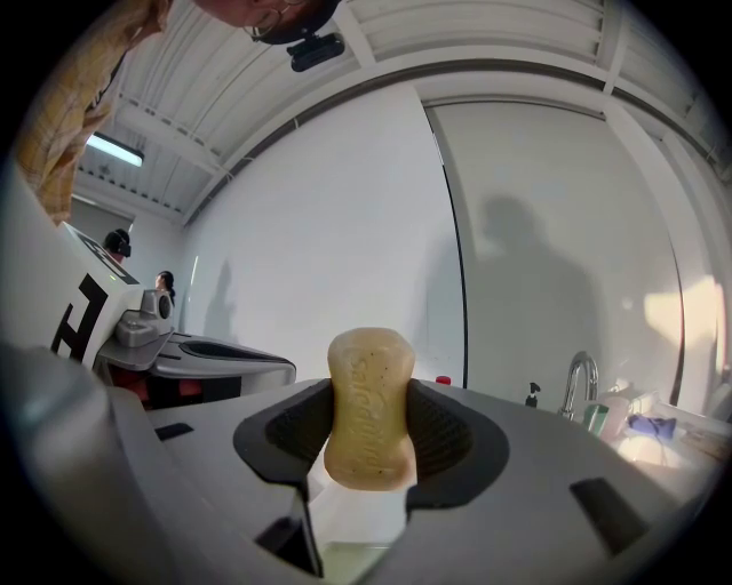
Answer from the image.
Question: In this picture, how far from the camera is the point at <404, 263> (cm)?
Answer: around 53.0 cm

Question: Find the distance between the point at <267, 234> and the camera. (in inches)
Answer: around 35.9 in

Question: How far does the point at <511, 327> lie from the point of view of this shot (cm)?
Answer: around 51.2 cm

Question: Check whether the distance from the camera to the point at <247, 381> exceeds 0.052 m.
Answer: yep

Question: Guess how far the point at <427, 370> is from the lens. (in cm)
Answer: around 44.9 cm

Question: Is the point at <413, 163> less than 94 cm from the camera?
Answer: yep

